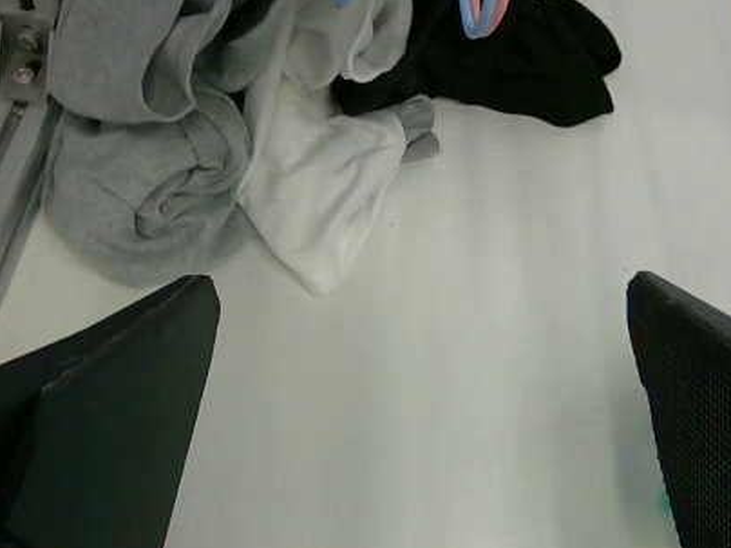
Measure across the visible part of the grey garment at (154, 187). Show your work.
True span ≈ 12.3 cm
Edges: (45, 213), (246, 167)
Span in the image = √((246 - 45)² + (213 - 167)²) = 206 px
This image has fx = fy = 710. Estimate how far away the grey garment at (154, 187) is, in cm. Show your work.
Distance from the camera = focal length · true span / span in the image = 710 · 12.3 / 206 = 42.4 cm
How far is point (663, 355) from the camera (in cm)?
12.6
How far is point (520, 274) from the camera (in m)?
0.495
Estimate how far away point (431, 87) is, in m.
0.550
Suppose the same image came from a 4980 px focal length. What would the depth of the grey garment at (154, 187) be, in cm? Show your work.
Distance from the camera = focal length · true span / span in the image = 4980 · 12.3 / 206 = 297.3 cm
